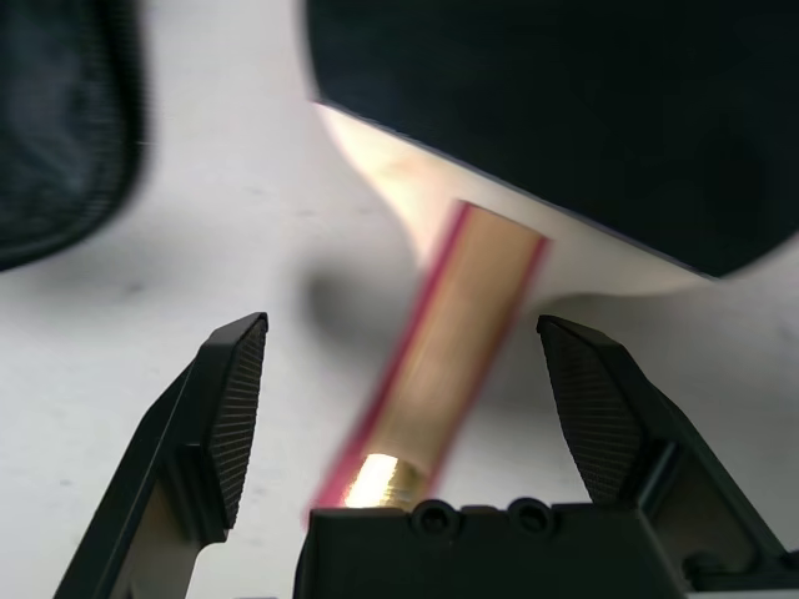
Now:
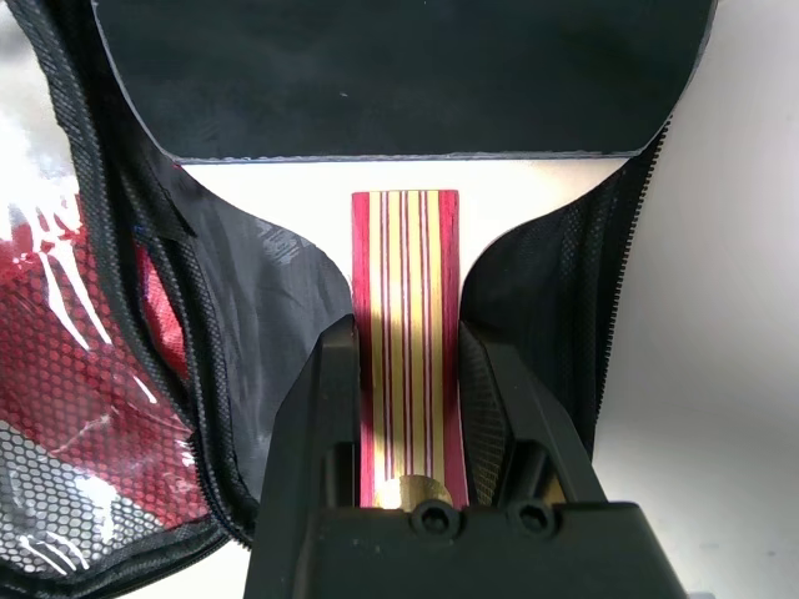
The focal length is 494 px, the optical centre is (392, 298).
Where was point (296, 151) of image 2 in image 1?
moved
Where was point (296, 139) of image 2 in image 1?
moved
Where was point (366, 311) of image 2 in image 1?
moved
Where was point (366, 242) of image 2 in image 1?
moved
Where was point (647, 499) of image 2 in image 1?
[390, 251]
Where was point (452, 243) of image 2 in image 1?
moved
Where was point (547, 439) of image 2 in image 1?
on the gripper
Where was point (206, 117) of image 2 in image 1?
moved
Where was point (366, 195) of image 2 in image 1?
moved
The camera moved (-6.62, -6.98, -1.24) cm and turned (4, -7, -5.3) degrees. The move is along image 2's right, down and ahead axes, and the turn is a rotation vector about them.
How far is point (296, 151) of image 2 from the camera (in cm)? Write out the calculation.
Match in image 1: it moved, so can't triangulate
Depth by eye: about 11.3 cm
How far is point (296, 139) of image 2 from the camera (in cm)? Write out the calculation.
Match in image 1: it moved, so can't triangulate
Depth by eye: about 11.2 cm
